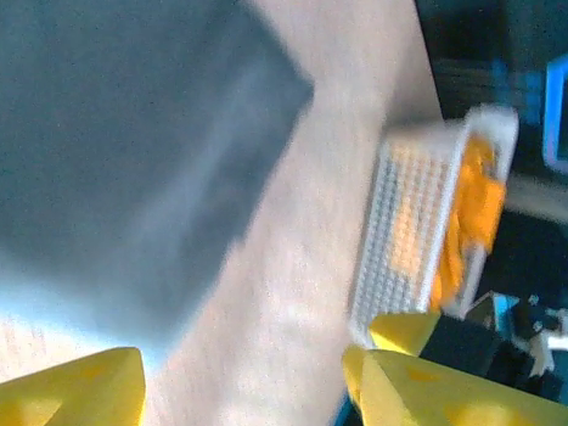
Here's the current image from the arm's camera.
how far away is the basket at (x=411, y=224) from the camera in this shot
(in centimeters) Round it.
about 55 cm

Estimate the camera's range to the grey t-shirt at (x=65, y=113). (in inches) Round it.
about 9 in

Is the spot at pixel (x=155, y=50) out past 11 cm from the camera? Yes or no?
yes

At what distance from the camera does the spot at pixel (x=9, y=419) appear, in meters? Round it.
about 0.07 m

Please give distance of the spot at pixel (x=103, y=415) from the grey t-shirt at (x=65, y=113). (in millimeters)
about 188 mm

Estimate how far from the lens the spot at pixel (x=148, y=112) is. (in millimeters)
about 255 mm

